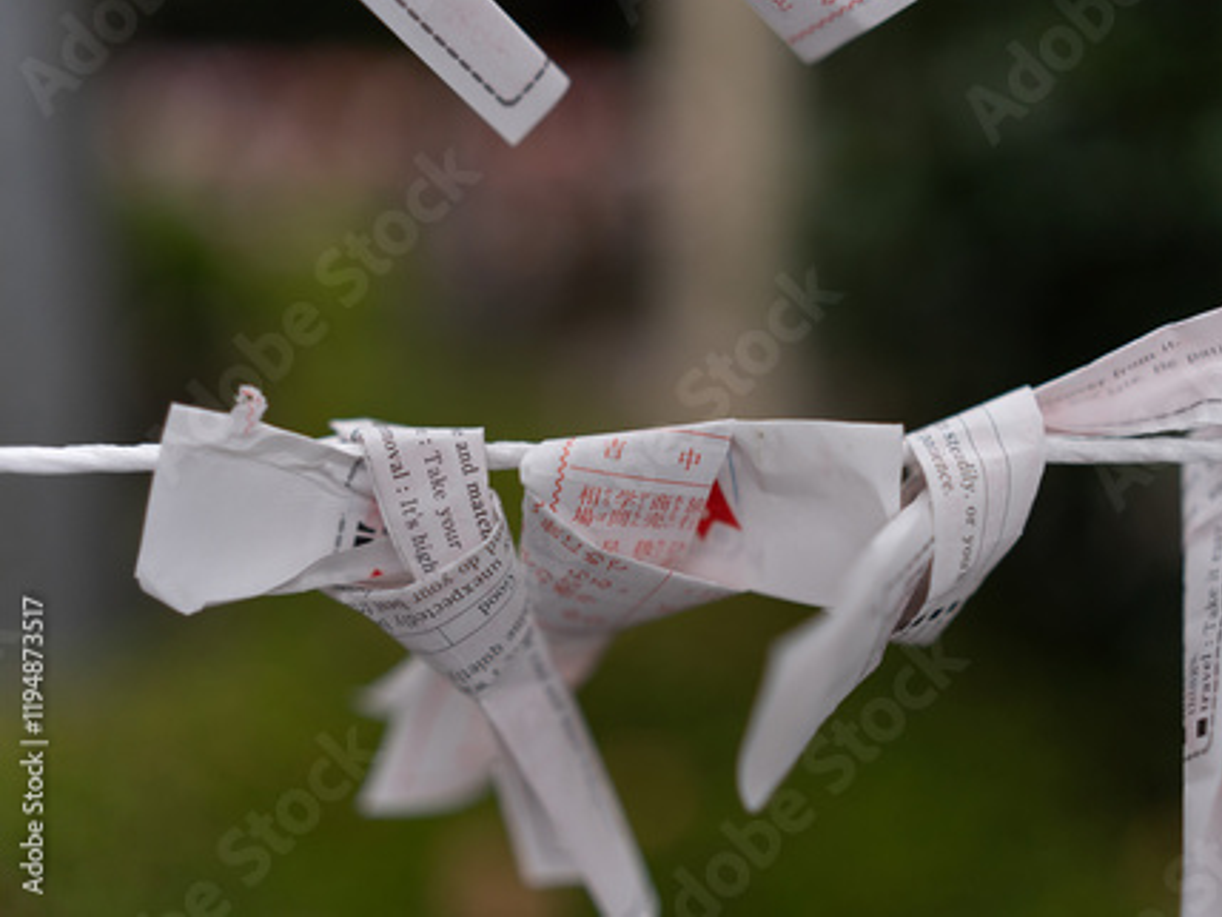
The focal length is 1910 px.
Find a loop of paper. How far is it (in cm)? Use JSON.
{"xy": [893, 573], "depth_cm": 24.8}
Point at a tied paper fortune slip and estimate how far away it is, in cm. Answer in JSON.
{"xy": [685, 531], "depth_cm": 26.6}
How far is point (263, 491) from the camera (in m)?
0.25
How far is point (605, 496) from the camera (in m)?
0.26
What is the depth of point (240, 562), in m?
0.25
